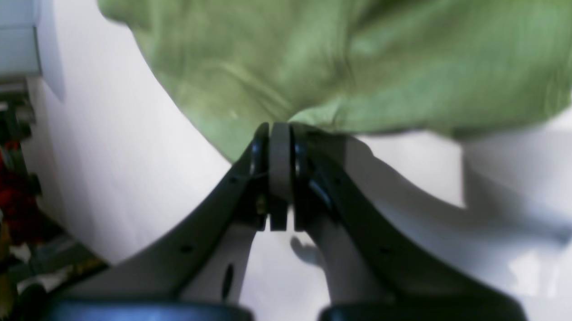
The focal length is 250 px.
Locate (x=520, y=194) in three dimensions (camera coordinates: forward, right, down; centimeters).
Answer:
(8.4, 8.0, 1.2)

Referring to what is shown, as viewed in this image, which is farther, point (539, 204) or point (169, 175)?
point (169, 175)

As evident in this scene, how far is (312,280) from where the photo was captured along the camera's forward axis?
0.153m

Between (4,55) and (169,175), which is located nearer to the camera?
(169,175)

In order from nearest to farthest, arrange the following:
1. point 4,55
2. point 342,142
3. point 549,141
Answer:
point 549,141 → point 342,142 → point 4,55

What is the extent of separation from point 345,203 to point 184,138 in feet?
0.584

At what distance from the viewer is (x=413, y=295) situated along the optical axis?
0.148 feet

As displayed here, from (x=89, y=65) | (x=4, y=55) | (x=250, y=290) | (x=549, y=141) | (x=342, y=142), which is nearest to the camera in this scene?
(x=549, y=141)

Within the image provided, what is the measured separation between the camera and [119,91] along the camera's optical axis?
0.278 m

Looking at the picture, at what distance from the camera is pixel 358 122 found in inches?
4.18

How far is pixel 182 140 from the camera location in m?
0.214

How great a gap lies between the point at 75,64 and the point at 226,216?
0.437 m

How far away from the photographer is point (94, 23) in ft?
0.924

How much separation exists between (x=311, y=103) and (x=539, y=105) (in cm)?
8.0

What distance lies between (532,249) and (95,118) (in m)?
0.451

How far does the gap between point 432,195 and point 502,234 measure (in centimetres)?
2.5

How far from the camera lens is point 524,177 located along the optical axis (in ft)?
0.271

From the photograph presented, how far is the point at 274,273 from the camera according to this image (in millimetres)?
175

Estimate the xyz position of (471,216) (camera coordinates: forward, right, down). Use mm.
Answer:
(94, 71, 21)

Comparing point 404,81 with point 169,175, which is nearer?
point 404,81

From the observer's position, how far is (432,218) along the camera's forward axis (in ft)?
0.338

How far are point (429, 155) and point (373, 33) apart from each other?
0.054 meters

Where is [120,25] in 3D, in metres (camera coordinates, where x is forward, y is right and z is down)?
(0.240, -0.161, -0.132)
